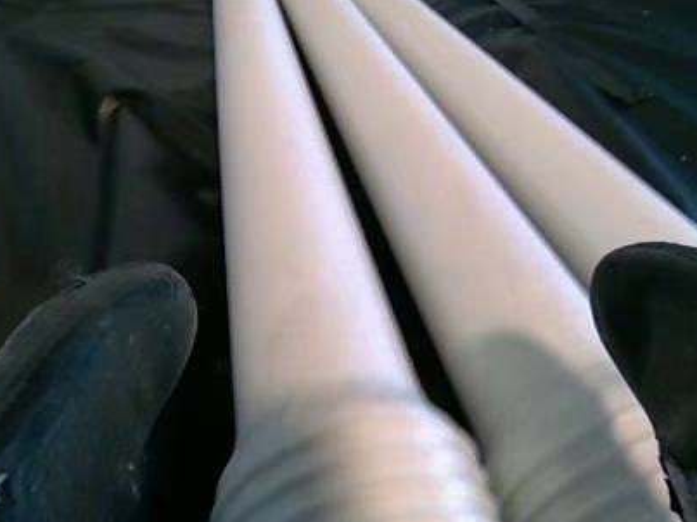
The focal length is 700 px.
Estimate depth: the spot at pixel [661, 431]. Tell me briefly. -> 83 millimetres from the camera.
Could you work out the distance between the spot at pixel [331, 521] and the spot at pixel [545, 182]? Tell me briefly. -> My estimate is 111 millimetres.
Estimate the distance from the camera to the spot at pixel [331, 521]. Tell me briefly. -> 96 millimetres from the camera.
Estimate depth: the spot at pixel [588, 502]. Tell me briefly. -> Depth: 100 millimetres.
